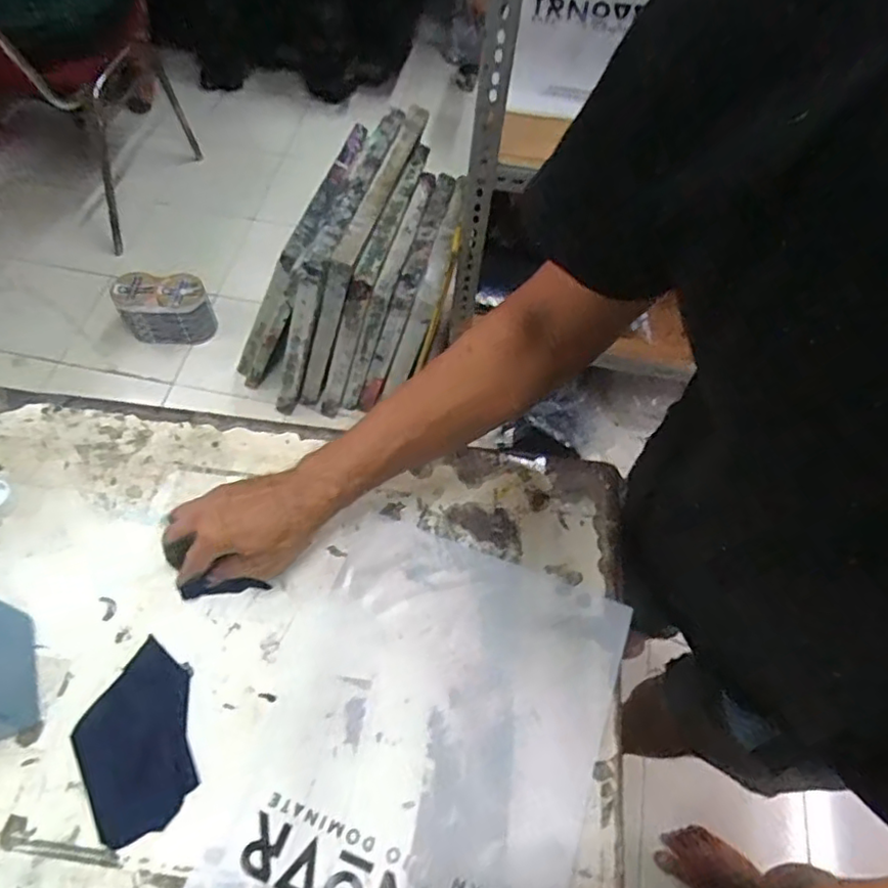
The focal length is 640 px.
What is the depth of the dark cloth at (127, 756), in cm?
48.9
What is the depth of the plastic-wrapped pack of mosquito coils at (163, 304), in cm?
159.4
